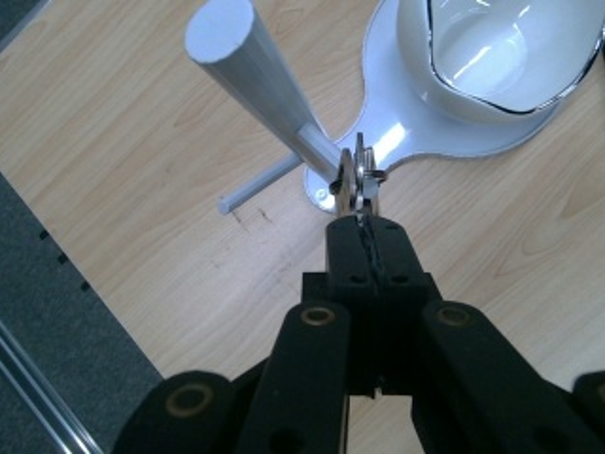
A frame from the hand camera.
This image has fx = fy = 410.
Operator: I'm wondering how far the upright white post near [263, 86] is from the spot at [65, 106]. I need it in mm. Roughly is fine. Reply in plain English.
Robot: The real-world distance between the spot at [65, 106] and the upright white post near [263, 86] is approximately 360mm.
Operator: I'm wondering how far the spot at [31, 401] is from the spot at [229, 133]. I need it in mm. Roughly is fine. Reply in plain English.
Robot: The real-world distance between the spot at [229, 133] and the spot at [31, 401] is approximately 1113mm.
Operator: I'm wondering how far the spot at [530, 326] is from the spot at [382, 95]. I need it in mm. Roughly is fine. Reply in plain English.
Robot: The real-world distance between the spot at [382, 95] and the spot at [530, 326] is approximately 222mm.
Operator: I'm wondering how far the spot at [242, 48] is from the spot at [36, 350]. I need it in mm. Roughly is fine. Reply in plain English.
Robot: The real-world distance between the spot at [36, 350] and the spot at [242, 48] is approximately 1260mm.
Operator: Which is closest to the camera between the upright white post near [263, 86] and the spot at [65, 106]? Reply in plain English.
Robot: Comparing the upright white post near [263, 86] and the spot at [65, 106], the smaller distance from the camera belongs to the upright white post near [263, 86].
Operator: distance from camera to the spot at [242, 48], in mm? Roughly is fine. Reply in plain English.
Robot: The spot at [242, 48] is at a depth of 101mm.
